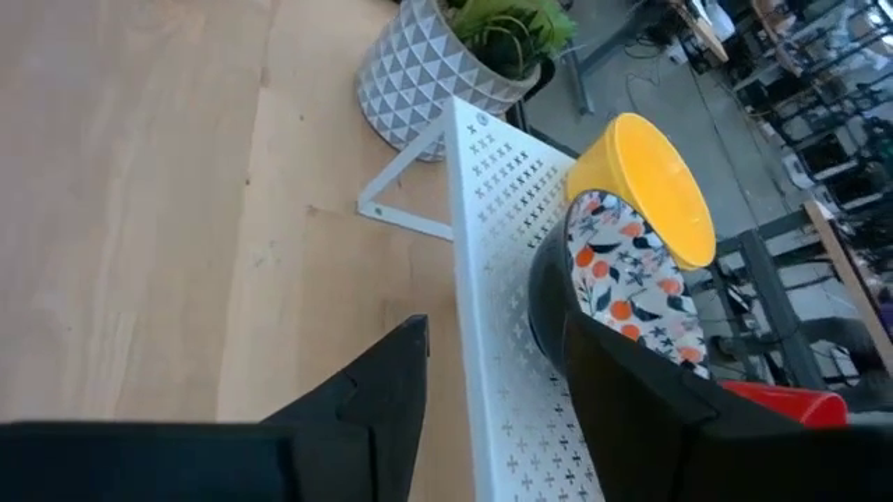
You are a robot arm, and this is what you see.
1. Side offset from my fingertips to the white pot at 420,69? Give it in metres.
left: 0.035 metres
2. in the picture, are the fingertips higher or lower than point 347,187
lower
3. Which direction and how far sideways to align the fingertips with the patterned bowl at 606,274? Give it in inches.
right: 3.2 inches
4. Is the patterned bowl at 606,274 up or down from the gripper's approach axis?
down
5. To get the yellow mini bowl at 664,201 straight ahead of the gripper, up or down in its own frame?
down
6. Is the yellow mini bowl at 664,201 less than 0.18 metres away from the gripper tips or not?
nope
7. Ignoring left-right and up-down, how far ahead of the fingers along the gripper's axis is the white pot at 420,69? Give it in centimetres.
30.0 centimetres
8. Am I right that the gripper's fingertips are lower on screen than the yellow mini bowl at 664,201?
yep
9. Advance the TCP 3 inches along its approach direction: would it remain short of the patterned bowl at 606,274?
yep
